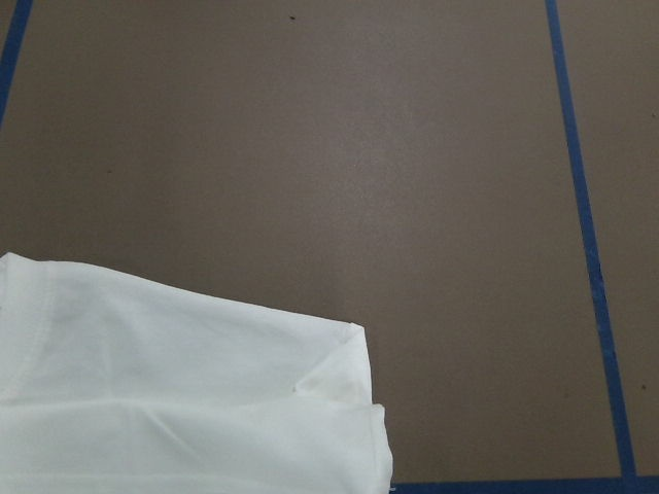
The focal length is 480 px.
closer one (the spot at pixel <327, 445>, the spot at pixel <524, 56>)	The spot at pixel <327, 445>.
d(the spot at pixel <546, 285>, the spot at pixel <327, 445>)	17.8 centimetres.
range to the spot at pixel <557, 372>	30.2 centimetres.
